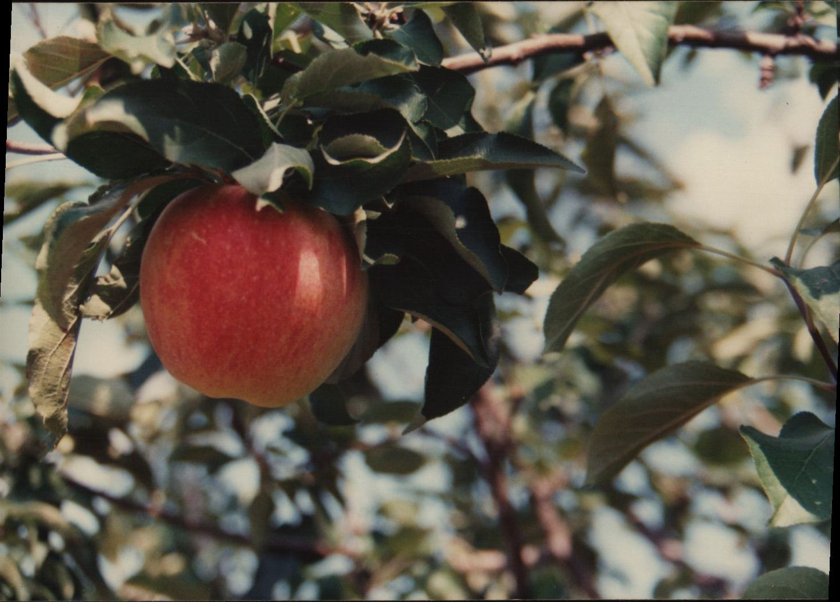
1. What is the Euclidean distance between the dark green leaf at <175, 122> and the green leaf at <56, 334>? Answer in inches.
approx 4 inches
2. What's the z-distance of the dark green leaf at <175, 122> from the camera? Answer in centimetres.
Somewhere near 44 centimetres.
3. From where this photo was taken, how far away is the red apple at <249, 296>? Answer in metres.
It's roughly 0.45 metres from the lens.
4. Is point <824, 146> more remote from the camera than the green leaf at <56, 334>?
Yes.
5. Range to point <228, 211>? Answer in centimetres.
Somewhere near 46 centimetres.
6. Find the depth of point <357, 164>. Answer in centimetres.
It's 44 centimetres away.
